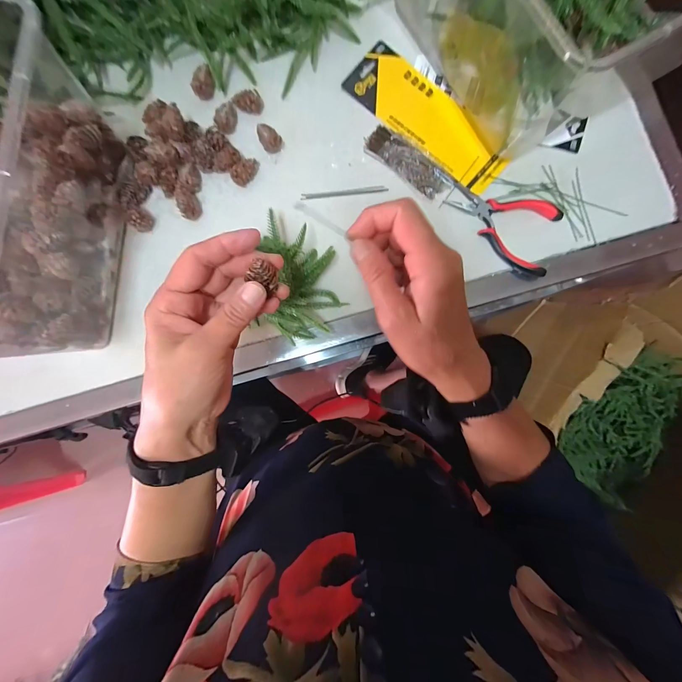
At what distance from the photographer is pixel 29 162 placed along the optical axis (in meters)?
0.30

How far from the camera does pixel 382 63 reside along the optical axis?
0.37 m

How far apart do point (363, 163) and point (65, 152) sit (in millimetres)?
307

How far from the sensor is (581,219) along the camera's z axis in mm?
353

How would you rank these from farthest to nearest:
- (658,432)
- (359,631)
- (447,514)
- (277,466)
(658,432), (277,466), (447,514), (359,631)

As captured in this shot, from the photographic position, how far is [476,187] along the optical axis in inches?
14.07

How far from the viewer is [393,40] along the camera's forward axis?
1.223ft

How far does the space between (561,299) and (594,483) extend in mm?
629

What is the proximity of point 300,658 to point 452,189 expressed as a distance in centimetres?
43.7

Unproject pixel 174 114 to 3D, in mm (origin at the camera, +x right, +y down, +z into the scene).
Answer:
(-187, -256, 333)

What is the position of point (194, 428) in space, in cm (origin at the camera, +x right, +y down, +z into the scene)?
(-10.3, 6.1, 20.8)

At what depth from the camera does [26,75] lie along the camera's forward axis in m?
0.23

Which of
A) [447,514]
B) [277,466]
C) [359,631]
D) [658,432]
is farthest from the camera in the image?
[658,432]

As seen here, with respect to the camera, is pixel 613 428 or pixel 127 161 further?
pixel 613 428

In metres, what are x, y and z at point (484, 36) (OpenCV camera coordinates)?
(0.165, -0.351, 0.341)

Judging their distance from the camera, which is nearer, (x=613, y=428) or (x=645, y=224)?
(x=645, y=224)

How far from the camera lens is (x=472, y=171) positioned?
0.36 m

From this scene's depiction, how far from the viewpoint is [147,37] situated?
1.196 ft

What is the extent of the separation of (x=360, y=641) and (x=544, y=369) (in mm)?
714

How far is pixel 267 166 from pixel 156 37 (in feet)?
0.69

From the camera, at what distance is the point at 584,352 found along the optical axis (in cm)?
65.3

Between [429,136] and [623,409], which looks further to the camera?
[623,409]

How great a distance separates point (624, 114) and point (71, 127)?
0.62m
